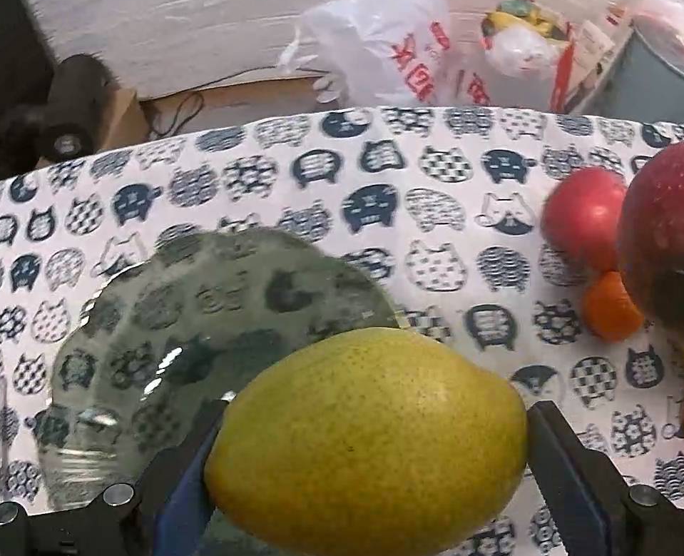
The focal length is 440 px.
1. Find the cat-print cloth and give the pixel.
311,177
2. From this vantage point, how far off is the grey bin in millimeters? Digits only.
564
